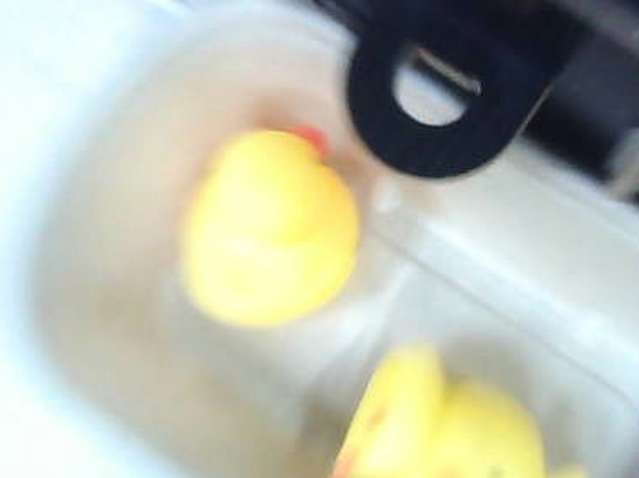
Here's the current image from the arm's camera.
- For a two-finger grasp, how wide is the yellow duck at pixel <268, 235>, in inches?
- I'd estimate 1.8 in.
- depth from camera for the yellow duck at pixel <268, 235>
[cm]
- Roughly 19.0 cm.
